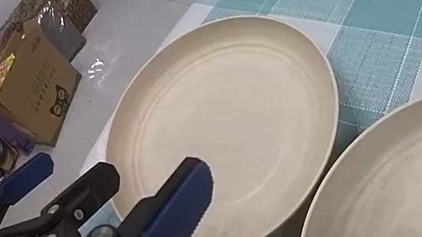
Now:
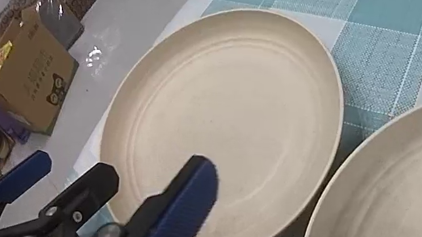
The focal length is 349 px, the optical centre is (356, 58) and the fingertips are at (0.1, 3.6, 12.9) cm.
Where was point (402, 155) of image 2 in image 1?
[396, 150]
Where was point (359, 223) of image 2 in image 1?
[358, 220]
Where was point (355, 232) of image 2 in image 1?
[355, 230]
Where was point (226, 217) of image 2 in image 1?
[228, 216]
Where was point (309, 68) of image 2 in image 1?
[306, 71]
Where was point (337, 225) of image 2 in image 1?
[337, 224]
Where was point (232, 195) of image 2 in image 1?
[232, 195]
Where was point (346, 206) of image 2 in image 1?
[344, 203]
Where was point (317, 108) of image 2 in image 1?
[313, 109]
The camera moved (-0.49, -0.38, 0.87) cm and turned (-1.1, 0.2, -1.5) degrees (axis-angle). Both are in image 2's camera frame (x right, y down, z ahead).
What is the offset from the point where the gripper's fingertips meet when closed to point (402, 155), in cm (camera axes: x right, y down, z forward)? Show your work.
Same point in image 1: (396, 150)
Lens distortion: small
With the camera's turn undone = (396, 150) rotated by (1.1, -0.2, 1.5) degrees = (392, 144)
Shift in y = 144 - 155 = -11 px
Pixels from centre = 144 - 58 = 86 px
Depth = (focal length * move down - pixels from centre * move ahead) / shift = (349 * (-0.38) - 86 * 0.87) / (-11) = (-132.62 - 74.82) / (-11) = -207.44 / (-11) = 18.9 cm
Right of the camera ~ 2.6 cm
Down from the camera ~ 5.4 cm
Offset = (right, down, depth) - fingertips = (2.6, 5.4, 18.9) - (0.1, 3.6, 12.9) = (2.5, 1.8, 6.0) cm
Between the fingers? no
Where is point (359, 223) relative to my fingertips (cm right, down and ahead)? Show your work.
Same point in image 1: (358, 220)
Lens distortion: too large to triangulate
Depth ~ 17.3 cm
Right of the camera ~ 0.1 cm
Down from the camera ~ 8.8 cm
Offset = (right, down, depth) - fingertips = (0.1, 8.8, 17.3) - (0.1, 3.6, 12.9) = (0.0, 5.2, 4.4) cm
Between the fingers? no
